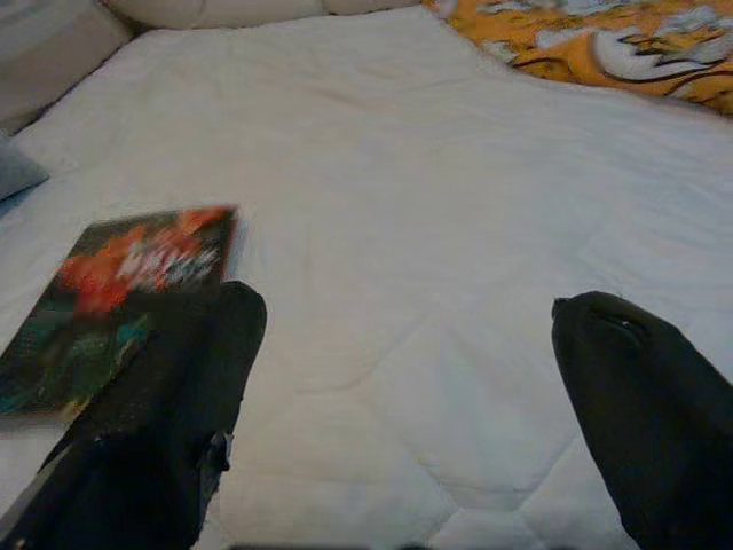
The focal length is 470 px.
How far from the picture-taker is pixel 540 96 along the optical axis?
649 millimetres

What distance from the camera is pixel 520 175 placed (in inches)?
19.11

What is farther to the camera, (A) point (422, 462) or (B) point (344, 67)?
(B) point (344, 67)

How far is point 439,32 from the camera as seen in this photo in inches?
36.39

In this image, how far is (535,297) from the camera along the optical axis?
0.35 meters

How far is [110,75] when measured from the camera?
33.08 inches

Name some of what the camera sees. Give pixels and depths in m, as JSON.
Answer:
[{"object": "book", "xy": [108, 297], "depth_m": 0.356}]

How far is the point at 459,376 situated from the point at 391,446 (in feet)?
0.21

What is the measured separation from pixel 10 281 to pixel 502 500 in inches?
16.56

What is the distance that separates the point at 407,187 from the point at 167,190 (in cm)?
25.5

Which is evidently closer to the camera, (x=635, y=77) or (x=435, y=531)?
(x=435, y=531)

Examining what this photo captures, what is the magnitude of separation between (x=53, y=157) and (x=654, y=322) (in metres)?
0.68

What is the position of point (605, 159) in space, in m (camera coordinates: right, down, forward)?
(0.254, -0.124, 0.502)

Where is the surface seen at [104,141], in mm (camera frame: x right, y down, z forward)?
(-350, -173, 605)

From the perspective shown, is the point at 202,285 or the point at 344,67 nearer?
the point at 202,285

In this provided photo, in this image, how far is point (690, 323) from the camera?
327 millimetres

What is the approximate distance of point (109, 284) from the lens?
1.204ft

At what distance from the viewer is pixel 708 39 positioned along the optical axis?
1.909ft
